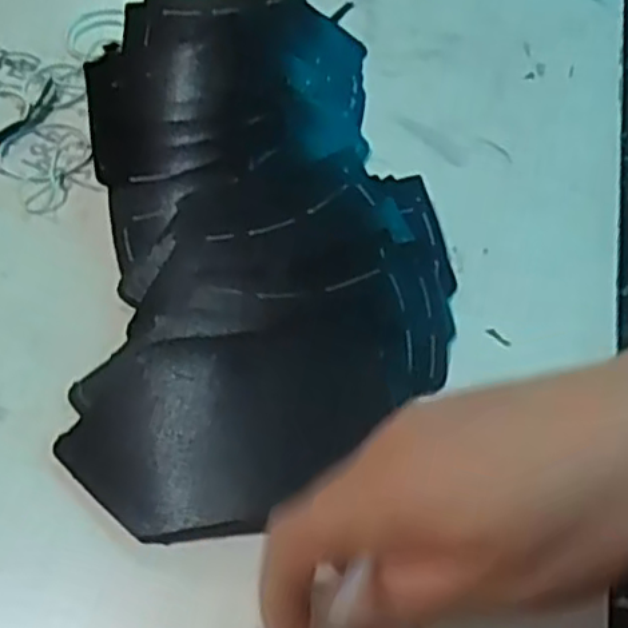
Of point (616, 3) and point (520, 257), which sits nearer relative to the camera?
point (520, 257)

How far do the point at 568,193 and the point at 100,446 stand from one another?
0.266m

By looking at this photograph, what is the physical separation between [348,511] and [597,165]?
28.2cm

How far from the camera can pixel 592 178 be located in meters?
0.435

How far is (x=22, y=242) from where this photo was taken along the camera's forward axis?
412mm

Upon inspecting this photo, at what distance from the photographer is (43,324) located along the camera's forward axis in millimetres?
377

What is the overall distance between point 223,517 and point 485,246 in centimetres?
18.7

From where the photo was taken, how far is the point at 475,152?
17.57 inches

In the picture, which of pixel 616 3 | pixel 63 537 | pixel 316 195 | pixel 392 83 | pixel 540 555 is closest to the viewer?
pixel 540 555

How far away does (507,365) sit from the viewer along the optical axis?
1.195 feet

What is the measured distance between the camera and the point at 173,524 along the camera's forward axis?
1.020 ft

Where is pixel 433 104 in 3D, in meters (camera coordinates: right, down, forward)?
(0.067, -0.117, 0.468)

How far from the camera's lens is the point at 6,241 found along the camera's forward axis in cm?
41.3

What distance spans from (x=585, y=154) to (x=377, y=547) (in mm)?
293

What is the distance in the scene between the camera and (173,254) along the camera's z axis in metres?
0.374

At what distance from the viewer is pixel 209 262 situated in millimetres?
368

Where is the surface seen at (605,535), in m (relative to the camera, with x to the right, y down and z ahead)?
(0.078, 0.059, 0.216)

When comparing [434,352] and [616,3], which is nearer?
[434,352]

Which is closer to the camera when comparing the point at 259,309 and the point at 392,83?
the point at 259,309

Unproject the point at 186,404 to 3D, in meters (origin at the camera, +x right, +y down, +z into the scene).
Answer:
(-0.051, 0.036, 0.330)

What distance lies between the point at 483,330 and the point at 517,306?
0.072 ft

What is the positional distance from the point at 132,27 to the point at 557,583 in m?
0.391

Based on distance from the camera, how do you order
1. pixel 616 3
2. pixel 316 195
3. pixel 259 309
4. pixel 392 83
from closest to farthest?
pixel 259 309
pixel 316 195
pixel 392 83
pixel 616 3
